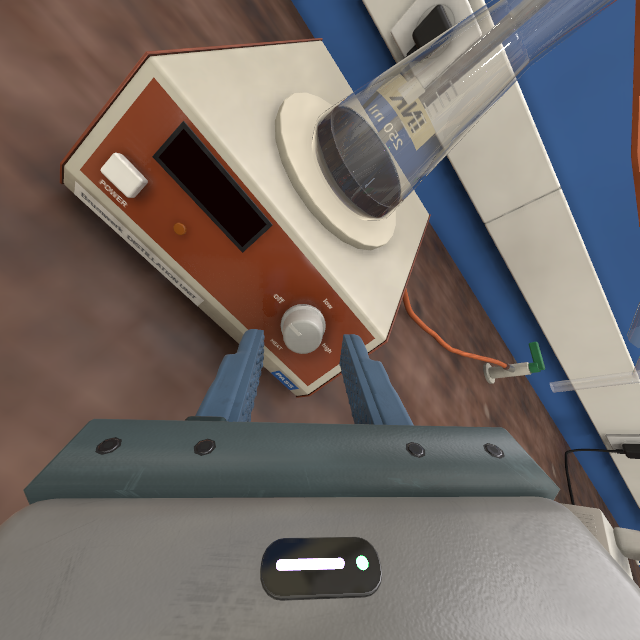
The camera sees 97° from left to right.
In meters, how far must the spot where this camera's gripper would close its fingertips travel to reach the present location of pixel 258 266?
0.06

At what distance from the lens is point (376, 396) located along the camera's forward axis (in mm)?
108

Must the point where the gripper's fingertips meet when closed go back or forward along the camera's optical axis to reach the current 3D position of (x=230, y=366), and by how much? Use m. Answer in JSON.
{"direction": "back", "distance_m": 0.044}

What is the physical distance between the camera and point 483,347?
577 millimetres

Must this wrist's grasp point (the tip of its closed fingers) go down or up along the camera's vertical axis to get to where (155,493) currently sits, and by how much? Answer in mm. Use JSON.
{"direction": "down", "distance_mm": 18}

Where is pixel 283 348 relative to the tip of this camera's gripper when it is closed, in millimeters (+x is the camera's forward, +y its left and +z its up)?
(34, 16, -4)

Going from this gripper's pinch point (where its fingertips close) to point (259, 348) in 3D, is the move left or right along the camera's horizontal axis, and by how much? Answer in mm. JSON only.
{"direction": "left", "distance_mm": 20}

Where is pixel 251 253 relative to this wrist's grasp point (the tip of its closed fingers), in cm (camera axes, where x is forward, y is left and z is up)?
(0.7, 3.2, 5.6)

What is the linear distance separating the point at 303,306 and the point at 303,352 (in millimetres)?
29

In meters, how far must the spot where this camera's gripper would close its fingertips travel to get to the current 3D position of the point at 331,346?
0.04

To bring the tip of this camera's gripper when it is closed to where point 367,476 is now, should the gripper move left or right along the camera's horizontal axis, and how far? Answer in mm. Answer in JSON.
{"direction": "right", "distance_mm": 20}

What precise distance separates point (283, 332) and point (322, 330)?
2.6cm

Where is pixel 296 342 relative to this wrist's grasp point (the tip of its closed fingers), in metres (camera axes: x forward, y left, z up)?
(0.010, 0.005, 0.002)

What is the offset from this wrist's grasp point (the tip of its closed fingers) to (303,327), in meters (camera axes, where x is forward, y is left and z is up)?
(0.006, 0.000, 0.011)

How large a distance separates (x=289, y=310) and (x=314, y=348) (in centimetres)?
3.0

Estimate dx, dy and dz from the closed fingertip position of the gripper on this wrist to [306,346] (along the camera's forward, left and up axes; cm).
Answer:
(1.1, -0.1, -0.1)

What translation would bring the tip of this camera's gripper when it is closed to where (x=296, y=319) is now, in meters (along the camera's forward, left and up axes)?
(0.006, 0.004, 0.016)

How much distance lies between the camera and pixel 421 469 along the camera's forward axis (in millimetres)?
64

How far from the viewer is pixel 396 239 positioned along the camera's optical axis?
0.25 meters

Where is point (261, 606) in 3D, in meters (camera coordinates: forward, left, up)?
(0.040, 0.008, -0.040)
